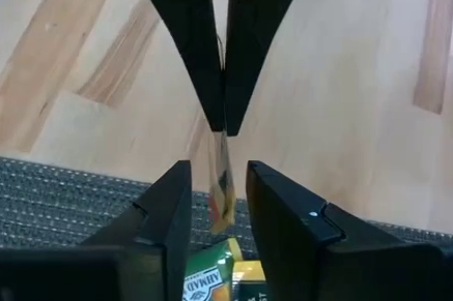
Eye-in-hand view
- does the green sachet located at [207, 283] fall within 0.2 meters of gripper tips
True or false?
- True.
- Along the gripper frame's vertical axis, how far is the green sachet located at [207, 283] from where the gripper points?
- 0.102 meters down.
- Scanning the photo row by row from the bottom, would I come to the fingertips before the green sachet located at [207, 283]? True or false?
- False.
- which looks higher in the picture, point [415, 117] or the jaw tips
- Point [415, 117].
